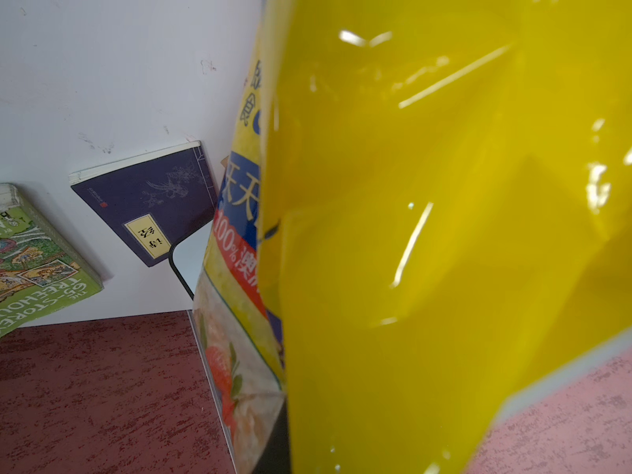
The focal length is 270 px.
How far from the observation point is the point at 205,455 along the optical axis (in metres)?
0.570

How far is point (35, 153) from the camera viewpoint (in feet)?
0.813

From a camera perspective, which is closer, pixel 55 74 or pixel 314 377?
pixel 314 377

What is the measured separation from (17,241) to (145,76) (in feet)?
0.670

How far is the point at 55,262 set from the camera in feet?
1.044

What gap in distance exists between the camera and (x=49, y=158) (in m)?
0.256

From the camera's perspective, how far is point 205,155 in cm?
33.6

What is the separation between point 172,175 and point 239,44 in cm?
16.0

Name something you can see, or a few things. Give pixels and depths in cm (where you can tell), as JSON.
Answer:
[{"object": "pouch", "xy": [441, 226]}, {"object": "dark blue book", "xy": [150, 205], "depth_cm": 34.2}]

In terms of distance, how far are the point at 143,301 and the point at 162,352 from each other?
6.44 inches

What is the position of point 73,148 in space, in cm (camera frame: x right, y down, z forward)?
(-23.2, -7.9, 26.0)

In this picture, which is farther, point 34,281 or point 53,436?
point 53,436

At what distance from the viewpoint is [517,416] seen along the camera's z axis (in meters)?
0.383

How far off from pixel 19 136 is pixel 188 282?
20.6cm

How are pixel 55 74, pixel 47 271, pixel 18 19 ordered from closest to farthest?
pixel 18 19
pixel 55 74
pixel 47 271

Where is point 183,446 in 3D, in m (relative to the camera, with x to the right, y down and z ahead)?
(-0.265, 0.393, 0.549)

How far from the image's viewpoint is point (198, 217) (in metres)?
0.402

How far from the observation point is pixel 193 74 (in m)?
0.259
